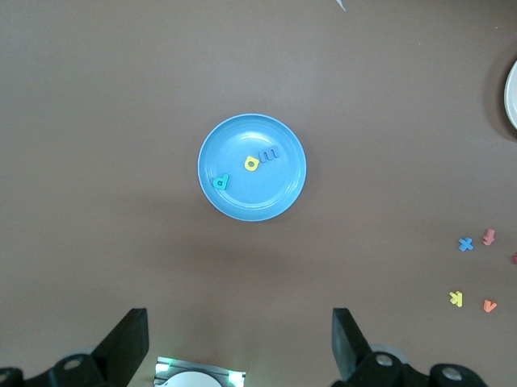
hand lateral shift for the blue plate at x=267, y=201: Right 2.2 cm
fingertips to the blue plate along approach axis: 43.6 cm
